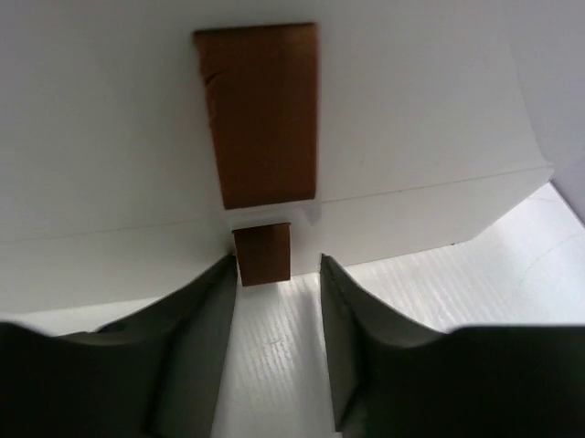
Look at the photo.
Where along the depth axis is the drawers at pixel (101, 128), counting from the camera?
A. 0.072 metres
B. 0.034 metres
A
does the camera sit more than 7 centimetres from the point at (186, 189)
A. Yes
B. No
A
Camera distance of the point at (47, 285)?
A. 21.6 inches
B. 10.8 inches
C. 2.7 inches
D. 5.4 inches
D
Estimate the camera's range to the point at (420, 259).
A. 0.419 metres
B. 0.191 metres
B
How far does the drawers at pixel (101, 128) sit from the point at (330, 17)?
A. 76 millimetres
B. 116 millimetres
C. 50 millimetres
C
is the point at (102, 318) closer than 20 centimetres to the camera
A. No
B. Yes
B
